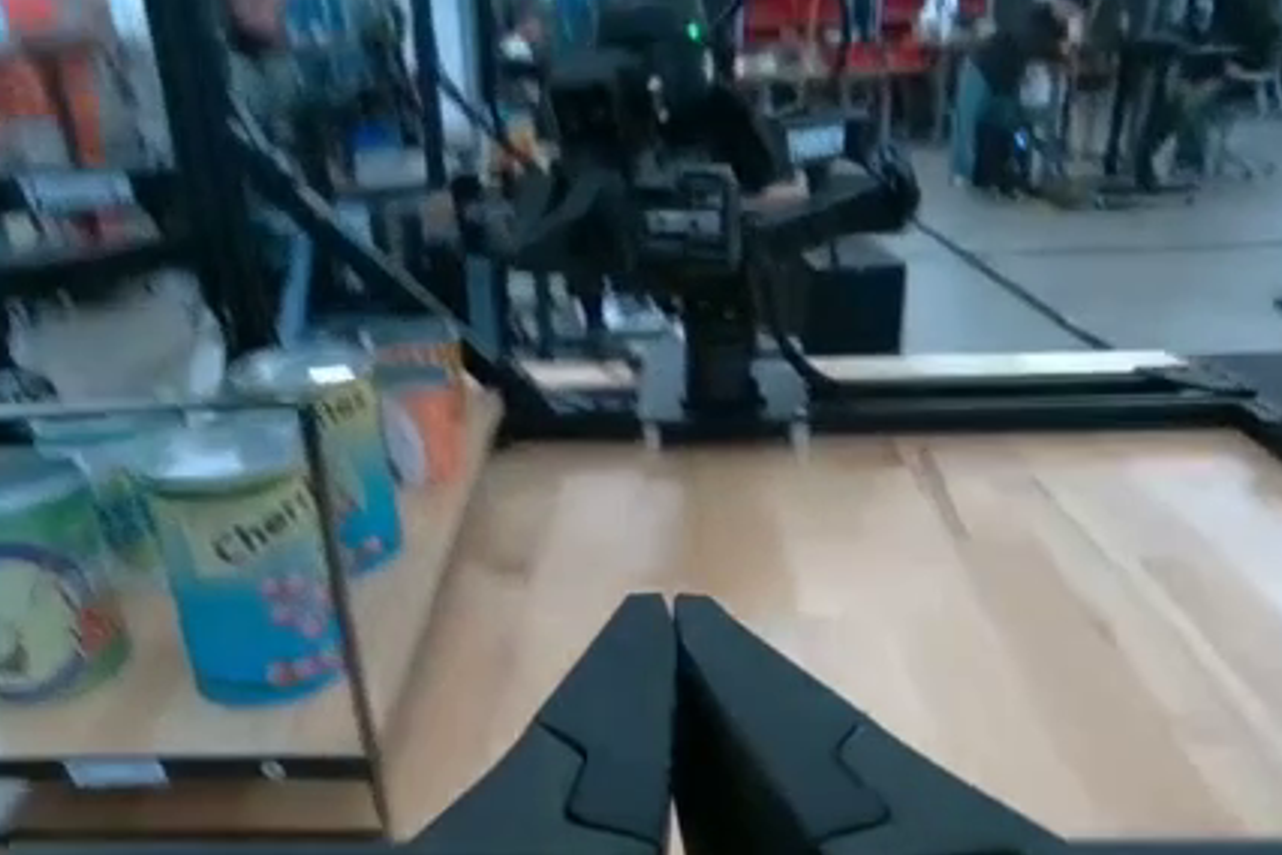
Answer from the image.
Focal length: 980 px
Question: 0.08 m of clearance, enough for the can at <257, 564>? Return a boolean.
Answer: True

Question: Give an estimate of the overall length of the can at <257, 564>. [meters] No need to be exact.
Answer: Around 0.11 m long.

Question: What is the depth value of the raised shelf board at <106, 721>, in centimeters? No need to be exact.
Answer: Close to 38 cm.

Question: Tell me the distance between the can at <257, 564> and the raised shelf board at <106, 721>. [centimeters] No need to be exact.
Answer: Close to 9 cm.

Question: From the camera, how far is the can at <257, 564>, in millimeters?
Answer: 356 mm, roughly.

